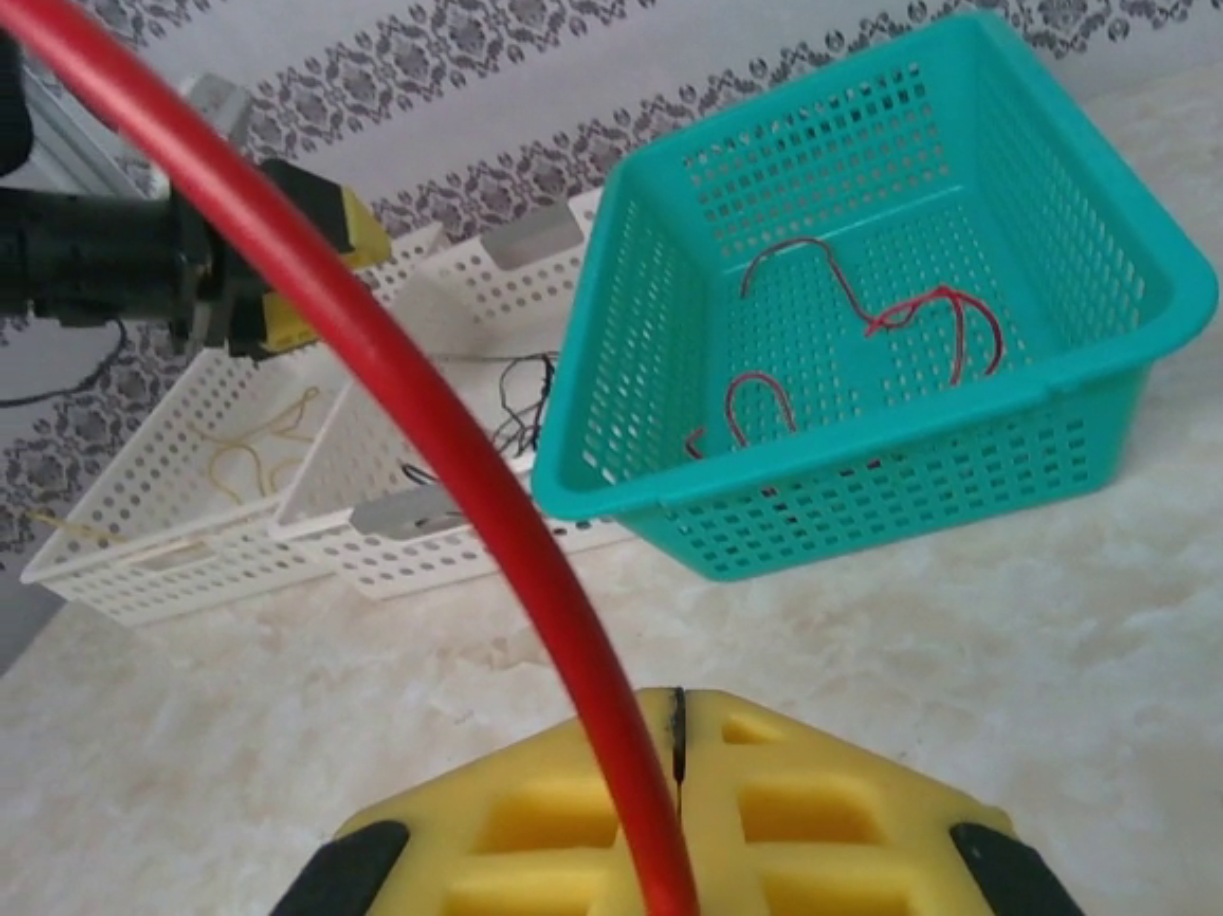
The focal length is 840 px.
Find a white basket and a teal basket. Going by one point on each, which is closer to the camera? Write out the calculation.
White basket: pixel (354, 513), depth ≈ 43.4 cm
Teal basket: pixel (934, 153), depth ≈ 55.1 cm
Depths: 43.4 < 55.1
Closer: white basket
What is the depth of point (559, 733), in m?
0.08
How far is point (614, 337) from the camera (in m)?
0.45
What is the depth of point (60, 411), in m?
0.78
